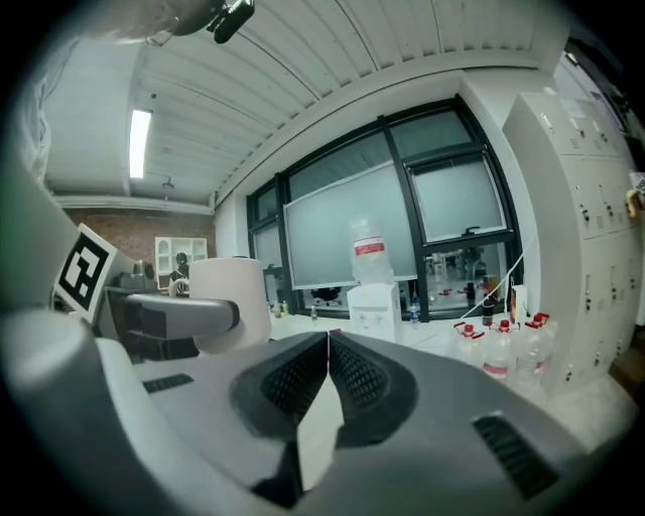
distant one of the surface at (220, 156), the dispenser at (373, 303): surface at (220, 156)
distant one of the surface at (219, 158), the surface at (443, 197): surface at (219, 158)
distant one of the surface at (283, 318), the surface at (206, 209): surface at (206, 209)
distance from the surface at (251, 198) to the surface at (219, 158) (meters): 0.94
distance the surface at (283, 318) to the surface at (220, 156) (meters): 2.58
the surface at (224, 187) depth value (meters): 2.47
